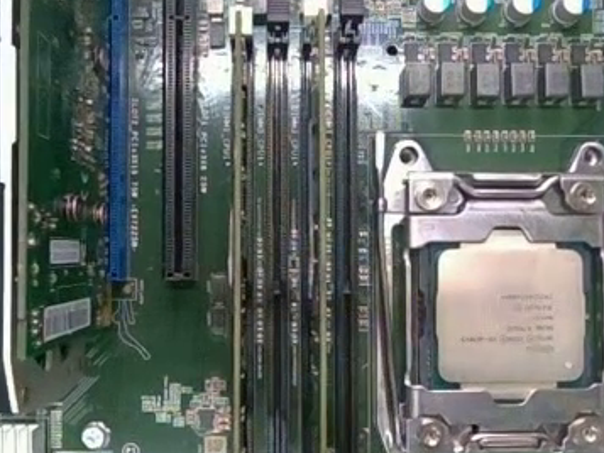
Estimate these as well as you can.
How far back from the lens is pixel <27, 240> in inches?
5.1 inches
What distance is pixel <554, 176> from the camera at in inches?
7.8 inches
How far from the camera would you say pixel <582, 198> is in inches?
7.8 inches
